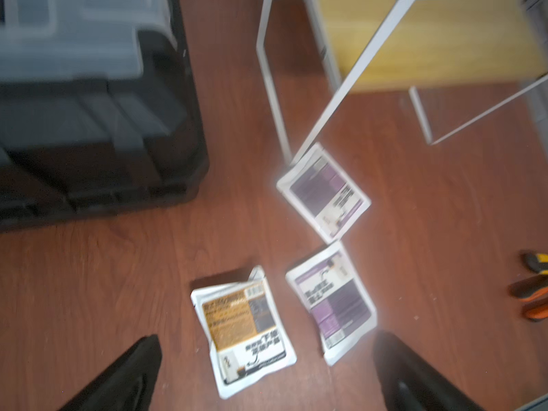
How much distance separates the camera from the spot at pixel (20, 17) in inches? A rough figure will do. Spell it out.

five inches

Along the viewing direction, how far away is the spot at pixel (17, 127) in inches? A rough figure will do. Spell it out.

five inches

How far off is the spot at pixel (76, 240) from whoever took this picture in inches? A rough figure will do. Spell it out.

ten inches

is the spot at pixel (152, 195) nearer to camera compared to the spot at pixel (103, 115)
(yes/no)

no

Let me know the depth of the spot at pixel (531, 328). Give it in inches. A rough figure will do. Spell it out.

sixteen inches

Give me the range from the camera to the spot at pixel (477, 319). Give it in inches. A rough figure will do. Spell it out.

fifteen inches

